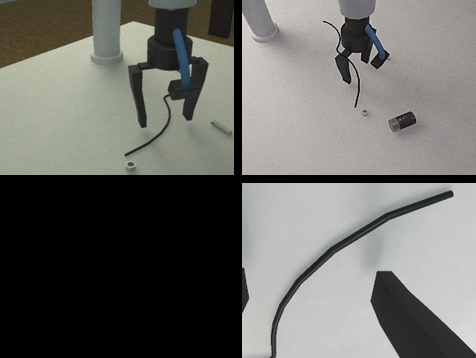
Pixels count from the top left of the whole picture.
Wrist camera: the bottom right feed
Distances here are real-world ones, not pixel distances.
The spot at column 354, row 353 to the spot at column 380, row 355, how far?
Around 30 millimetres
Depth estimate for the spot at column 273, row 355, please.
Around 152 millimetres
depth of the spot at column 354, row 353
Around 176 millimetres
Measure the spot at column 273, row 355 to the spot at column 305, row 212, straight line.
Around 135 millimetres
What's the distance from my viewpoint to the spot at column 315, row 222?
Around 105 millimetres
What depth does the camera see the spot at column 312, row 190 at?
Around 95 millimetres
